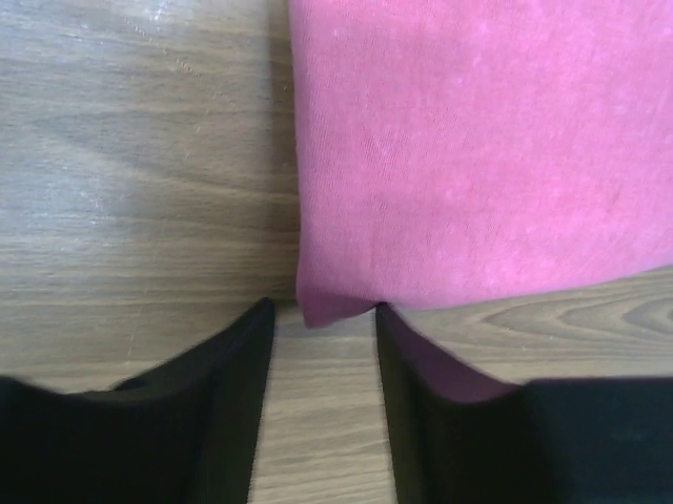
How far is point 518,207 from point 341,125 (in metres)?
0.070

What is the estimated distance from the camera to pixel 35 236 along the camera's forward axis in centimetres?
12.0

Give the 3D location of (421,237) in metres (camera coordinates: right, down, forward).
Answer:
(0.028, -0.007, 0.143)

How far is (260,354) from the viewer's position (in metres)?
0.128

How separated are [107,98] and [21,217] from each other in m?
0.043

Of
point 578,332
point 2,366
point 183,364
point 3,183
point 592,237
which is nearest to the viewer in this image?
point 183,364

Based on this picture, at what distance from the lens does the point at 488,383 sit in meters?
0.073

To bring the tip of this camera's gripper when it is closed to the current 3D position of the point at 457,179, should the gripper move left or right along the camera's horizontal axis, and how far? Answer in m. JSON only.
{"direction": "right", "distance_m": 0.046}

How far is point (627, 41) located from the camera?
0.433 feet

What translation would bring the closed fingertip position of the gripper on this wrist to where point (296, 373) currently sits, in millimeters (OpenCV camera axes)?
(-11, 29, 20)

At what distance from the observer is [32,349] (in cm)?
13.3

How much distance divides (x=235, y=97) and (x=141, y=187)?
3.9 centimetres

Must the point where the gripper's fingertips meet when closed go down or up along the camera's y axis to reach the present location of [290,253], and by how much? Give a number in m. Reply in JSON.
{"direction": "up", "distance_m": 0.020}

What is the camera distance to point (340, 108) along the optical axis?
0.122 m

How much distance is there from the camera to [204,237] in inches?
5.31

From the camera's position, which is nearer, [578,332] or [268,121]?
[268,121]

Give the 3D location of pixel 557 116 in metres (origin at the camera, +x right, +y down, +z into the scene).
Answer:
(0.073, -0.047, 0.136)

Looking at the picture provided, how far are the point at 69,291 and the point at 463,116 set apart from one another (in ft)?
0.447

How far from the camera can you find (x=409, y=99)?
0.406 ft

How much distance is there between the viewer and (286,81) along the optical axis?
4.83 inches

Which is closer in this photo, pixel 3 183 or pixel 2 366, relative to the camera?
pixel 3 183

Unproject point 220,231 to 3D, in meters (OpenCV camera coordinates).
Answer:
(-0.039, -0.008, 0.136)

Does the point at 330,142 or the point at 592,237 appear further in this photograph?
the point at 592,237

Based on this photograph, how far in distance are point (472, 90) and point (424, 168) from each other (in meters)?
0.027

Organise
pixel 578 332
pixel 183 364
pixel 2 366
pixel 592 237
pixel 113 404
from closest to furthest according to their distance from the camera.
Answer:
pixel 113 404, pixel 183 364, pixel 2 366, pixel 592 237, pixel 578 332

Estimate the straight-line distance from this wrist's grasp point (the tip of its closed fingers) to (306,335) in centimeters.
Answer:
1.9

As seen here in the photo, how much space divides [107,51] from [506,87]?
4.54 inches
